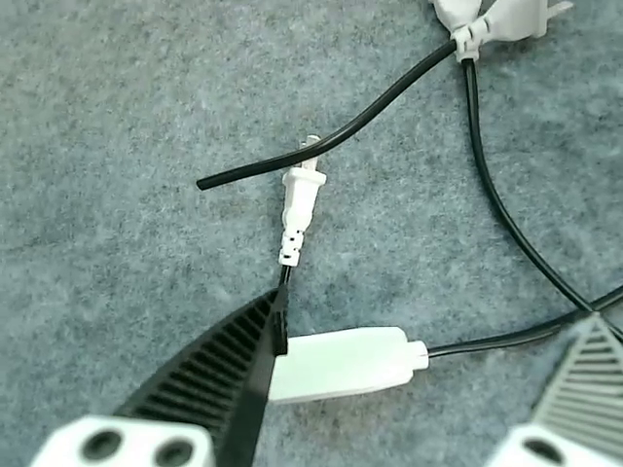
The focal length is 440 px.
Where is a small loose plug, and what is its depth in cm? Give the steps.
Location: (302, 199)
Edges: (279, 253), (310, 160)
Size in pixels = √((310 − 279)² + (253 − 160)²) = 98 px
Real size ≈ 4.0 cm
Distance from the camera = focal length × real size / size in pixels = 440 × 4.0 / 98 = 18.0 cm
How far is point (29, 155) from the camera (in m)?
0.218
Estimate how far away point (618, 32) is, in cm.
18.5
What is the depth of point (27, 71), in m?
0.231
